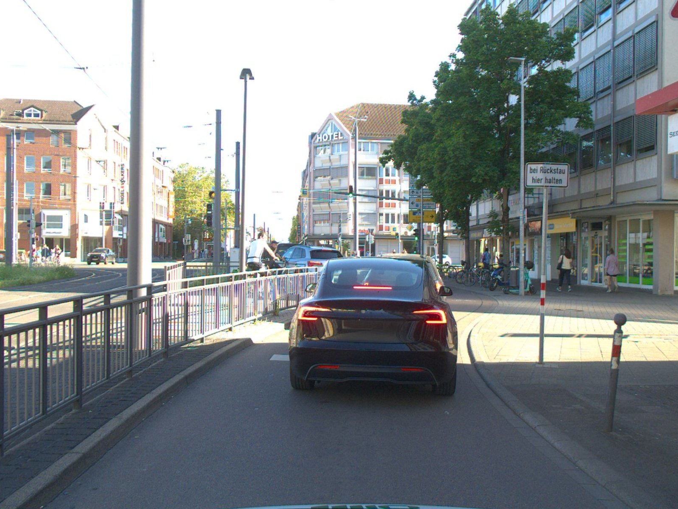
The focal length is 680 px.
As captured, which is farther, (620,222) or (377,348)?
(620,222)

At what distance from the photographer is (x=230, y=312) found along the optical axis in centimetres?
1145

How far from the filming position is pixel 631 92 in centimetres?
2816

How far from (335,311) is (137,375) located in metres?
2.39

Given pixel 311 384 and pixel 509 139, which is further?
pixel 509 139

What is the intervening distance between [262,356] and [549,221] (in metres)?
25.6

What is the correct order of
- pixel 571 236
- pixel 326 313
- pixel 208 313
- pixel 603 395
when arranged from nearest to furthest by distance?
pixel 326 313
pixel 603 395
pixel 208 313
pixel 571 236

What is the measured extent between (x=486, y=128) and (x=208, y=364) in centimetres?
2446

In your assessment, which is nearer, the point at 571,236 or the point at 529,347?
the point at 529,347

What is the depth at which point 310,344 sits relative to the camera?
7.03m

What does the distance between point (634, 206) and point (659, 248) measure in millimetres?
2148

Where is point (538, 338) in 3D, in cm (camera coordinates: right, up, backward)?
(357, -143, -1232)

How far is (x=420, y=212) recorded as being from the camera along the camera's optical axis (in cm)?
4923

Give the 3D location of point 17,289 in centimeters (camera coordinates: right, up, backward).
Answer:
(-1117, -116, -2362)

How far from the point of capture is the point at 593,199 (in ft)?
104

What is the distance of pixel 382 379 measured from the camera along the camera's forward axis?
680 centimetres

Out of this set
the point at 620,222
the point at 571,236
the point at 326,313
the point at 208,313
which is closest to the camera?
the point at 326,313

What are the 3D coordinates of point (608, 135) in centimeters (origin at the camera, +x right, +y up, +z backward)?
(1228, 514, -3131)

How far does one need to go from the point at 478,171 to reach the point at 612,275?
6.61 metres

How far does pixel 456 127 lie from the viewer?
29.3 metres

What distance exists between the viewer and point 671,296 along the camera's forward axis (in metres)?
24.4

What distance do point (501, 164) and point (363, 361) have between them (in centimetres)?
2358

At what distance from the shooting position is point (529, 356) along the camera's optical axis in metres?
10.2
